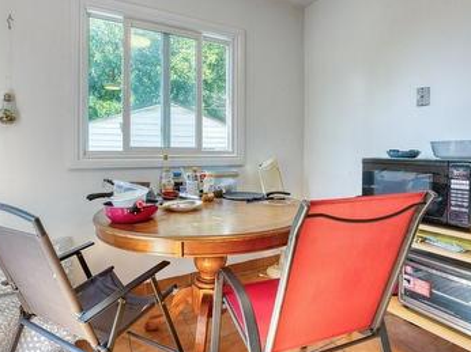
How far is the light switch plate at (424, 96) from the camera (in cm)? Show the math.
Edge pixels: (423, 86), (423, 106)
Physical size ≈ 13.7 cm
Size in pixels = 106 - 86 = 20 px
Focal length ≈ 310 px
Depth = focal length × physical size / size in pixels = 310 × 13.7 / 20 = 212.3 cm
